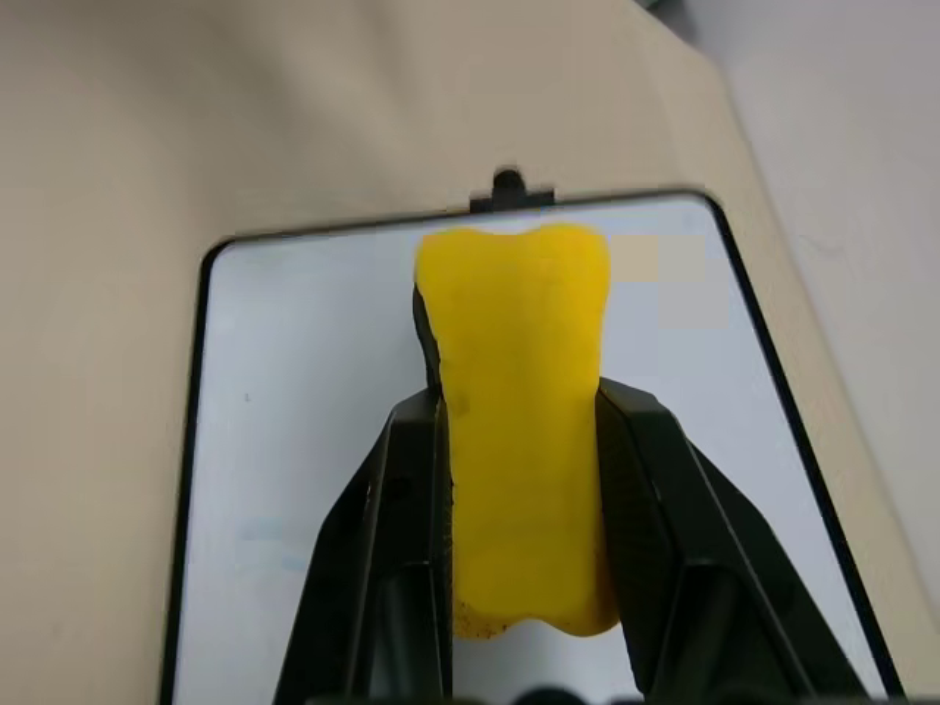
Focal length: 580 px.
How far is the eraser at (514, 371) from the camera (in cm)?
9.4
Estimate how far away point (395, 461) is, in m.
0.075
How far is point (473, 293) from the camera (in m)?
0.099
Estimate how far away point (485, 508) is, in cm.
8.6
